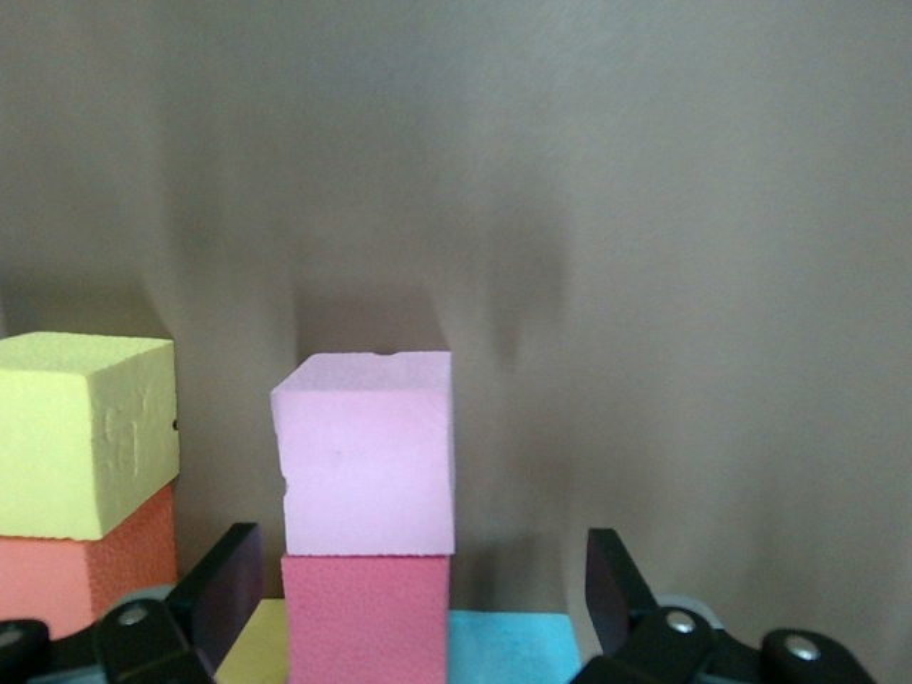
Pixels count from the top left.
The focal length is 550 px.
Prompt: Sweeping left in the camera image, does the gripper travel away from or toward the red block at [64, 583]?
Response: toward

Prompt: With pixel x growing to the right, is the red block at [64, 583]'s x-coordinate larger or smaller than the gripper's in the camera image?
Response: smaller

Prompt: When the wrist drifts left in the image from above the pink block at [362, 419], is it going toward or away from the yellow block at [87, 399]?
Response: toward

Prompt: Taking the top-left corner as the origin, which would have the maximum y pixel coordinate, the light blue block at [495, 647] or the yellow block at [87, 399]?
Response: the light blue block

